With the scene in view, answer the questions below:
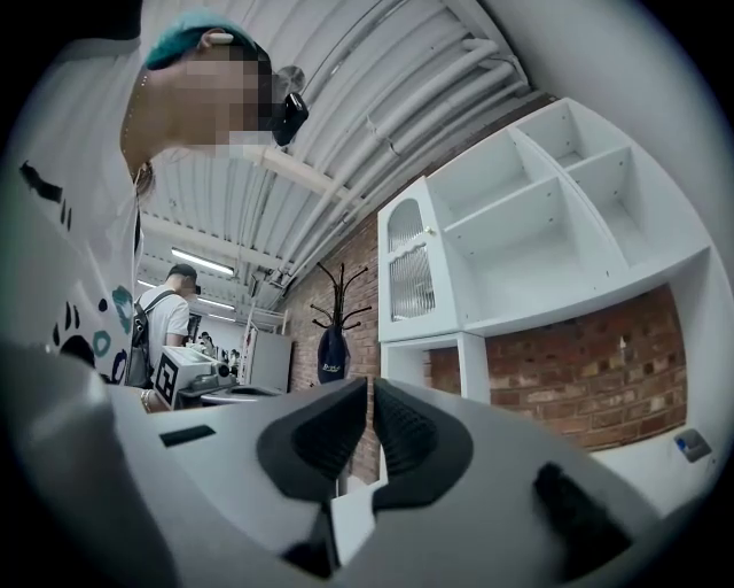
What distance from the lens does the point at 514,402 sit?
0.45 metres

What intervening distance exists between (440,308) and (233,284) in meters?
5.24

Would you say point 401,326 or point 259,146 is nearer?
point 401,326

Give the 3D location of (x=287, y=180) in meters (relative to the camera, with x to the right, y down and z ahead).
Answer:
(-0.933, -1.273, 1.674)

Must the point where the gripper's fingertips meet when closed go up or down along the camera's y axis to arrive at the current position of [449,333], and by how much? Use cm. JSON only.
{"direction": "down", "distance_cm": 5.9}

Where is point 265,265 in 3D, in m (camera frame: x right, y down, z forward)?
(-1.987, -0.506, 3.023)

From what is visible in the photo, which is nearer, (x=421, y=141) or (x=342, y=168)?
(x=421, y=141)

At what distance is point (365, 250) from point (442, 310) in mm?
1197

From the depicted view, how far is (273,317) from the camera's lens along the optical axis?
300.6cm

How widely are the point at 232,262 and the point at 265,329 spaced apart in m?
1.63

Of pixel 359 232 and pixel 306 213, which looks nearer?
pixel 359 232

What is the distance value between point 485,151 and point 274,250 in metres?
3.26

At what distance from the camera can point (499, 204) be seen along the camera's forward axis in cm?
40.5

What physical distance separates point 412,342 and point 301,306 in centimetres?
235.7

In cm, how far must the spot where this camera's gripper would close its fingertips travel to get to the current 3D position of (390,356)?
52.7

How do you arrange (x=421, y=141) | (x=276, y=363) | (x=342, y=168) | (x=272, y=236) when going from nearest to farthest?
(x=421, y=141), (x=342, y=168), (x=276, y=363), (x=272, y=236)

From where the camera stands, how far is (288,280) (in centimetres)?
294.8

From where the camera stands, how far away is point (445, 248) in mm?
504

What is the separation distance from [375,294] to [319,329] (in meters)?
0.92

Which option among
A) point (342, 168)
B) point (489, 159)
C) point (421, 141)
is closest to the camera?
point (489, 159)

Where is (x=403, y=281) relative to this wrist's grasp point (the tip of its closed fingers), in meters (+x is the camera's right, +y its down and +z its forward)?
(0.131, -0.090, 0.515)

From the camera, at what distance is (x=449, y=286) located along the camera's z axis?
1.484 ft

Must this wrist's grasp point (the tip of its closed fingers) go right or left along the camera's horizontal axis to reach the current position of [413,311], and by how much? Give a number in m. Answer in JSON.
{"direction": "right", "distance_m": 0.152}

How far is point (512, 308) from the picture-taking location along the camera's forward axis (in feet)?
1.66

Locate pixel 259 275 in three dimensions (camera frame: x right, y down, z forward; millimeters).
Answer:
(-2368, -372, 3389)

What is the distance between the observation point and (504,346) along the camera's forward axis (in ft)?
1.77

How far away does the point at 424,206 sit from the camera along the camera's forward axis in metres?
0.61
